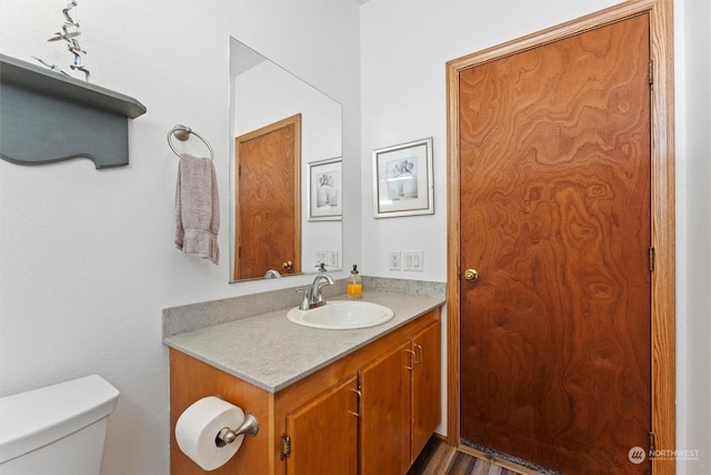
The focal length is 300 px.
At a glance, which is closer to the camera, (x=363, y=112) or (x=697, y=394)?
(x=697, y=394)

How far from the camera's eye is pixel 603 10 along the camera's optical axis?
1290mm

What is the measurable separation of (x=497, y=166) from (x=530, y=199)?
233 mm

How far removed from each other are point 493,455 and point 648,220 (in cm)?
134

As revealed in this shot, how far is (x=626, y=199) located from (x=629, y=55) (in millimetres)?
607

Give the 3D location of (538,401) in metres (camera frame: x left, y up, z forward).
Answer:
(-0.89, -0.80, 1.45)

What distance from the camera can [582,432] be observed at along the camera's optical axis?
136 centimetres

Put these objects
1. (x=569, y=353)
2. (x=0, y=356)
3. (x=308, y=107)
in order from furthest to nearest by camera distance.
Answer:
1. (x=308, y=107)
2. (x=569, y=353)
3. (x=0, y=356)

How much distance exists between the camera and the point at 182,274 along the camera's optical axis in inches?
43.3

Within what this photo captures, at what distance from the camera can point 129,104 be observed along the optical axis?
89 cm

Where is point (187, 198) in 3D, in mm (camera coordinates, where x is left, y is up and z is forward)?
(575, 133, 1015)

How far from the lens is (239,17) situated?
50.7 inches

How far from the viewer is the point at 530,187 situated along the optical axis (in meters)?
1.45

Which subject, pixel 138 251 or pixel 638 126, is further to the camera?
pixel 638 126

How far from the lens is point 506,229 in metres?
1.51

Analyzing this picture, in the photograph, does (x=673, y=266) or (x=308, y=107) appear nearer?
(x=673, y=266)

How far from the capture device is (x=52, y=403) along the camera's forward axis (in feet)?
2.37

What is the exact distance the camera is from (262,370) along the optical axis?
0.80 metres

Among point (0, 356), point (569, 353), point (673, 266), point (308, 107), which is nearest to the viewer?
point (0, 356)

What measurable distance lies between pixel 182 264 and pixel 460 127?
150 cm

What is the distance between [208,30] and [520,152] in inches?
58.6

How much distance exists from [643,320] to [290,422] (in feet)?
4.72

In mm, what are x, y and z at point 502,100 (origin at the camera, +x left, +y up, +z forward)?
(-749, 695, 1510)
